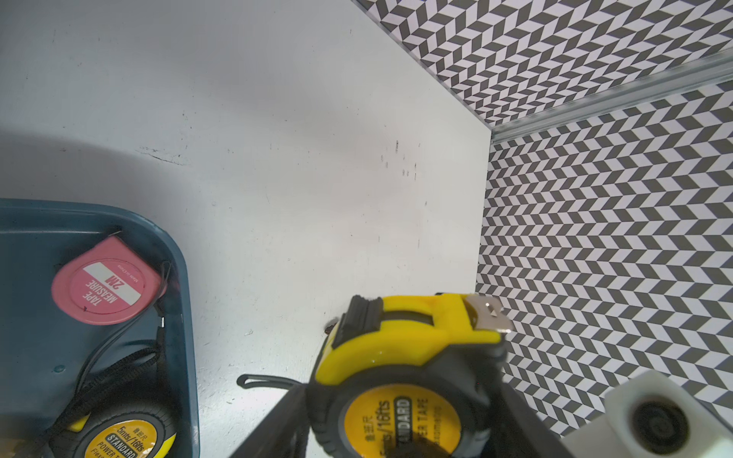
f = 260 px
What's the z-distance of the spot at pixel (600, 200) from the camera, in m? 0.562 metres.
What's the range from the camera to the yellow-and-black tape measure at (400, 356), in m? Somewhere near 0.086 metres.
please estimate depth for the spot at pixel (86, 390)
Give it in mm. 223 millimetres, roughly.
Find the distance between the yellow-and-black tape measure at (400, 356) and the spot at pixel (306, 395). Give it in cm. Roughly 3.5 centimetres in a straight line.
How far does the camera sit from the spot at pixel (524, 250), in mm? Somewhere near 665 millimetres.
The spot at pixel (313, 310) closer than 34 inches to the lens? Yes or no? yes
